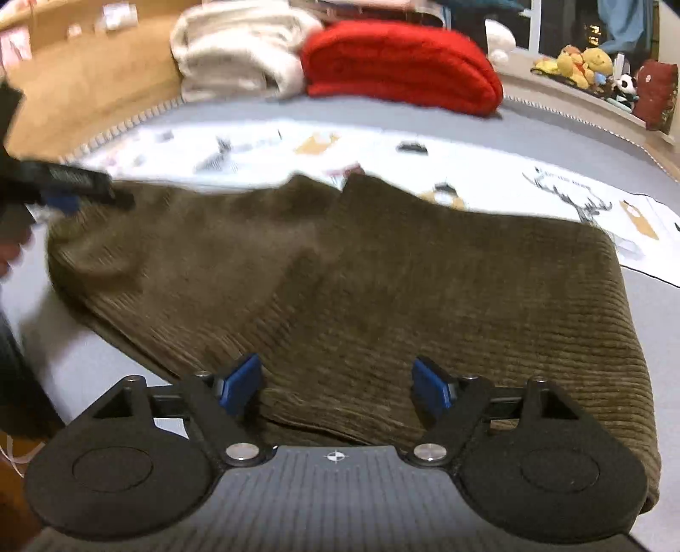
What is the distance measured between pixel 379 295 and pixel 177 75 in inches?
52.32

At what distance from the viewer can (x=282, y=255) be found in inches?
11.12

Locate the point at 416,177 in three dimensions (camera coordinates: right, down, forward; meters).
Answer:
(0.114, -0.155, 0.432)

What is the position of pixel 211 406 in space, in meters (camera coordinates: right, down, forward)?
(-0.033, 0.032, 0.076)

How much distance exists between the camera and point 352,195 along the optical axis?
28.7 cm

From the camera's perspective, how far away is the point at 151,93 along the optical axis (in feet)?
2.970

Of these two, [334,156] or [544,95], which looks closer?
[334,156]

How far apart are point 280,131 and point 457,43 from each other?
22.04 inches

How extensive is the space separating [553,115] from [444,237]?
1197 mm

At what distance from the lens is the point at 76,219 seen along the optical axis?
0.294 meters

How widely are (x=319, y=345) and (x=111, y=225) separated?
0.987 ft

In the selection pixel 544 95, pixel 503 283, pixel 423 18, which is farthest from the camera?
pixel 544 95

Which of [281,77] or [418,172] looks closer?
[418,172]

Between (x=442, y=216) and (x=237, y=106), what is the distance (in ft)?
2.882

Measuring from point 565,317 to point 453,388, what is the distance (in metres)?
0.156

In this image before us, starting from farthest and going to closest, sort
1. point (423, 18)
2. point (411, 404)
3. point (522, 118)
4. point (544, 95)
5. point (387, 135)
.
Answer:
point (544, 95)
point (522, 118)
point (423, 18)
point (387, 135)
point (411, 404)

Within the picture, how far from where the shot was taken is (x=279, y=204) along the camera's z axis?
12.87 inches

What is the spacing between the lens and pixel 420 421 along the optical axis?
16.0 centimetres

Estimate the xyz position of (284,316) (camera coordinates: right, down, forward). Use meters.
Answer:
(-0.036, 0.022, 0.215)

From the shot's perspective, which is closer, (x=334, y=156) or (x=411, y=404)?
(x=411, y=404)

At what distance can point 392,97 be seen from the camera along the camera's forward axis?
803 mm

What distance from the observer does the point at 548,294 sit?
8.03 inches

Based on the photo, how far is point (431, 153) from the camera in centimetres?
50.6
